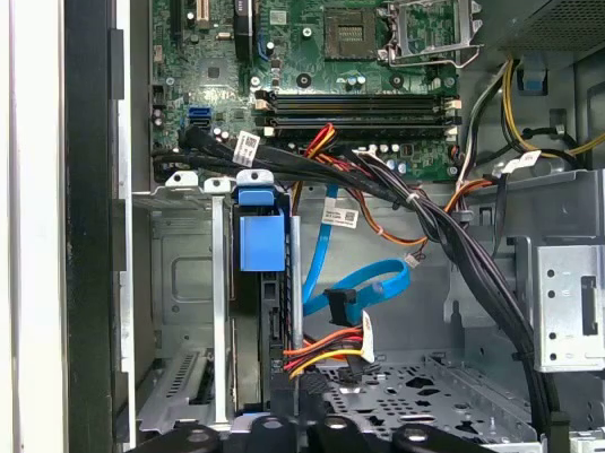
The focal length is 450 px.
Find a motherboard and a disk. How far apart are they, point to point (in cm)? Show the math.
Motherboard: pixel (349, 59), depth: about 36.2 cm
Disk: pixel (260, 242), depth: about 21.4 cm
Gap across the image: about 15.8 cm
Depth gap = 36.2 - 21.4 = 14.8 cm
Straight-line distance = sqrt(gap across the image^2 + depth gap^2) = sqrt(15.8^2 + 14.8^2) = 21.6 cm
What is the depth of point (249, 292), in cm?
21.9
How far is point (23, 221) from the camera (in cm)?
36.6
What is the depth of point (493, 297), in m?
0.249
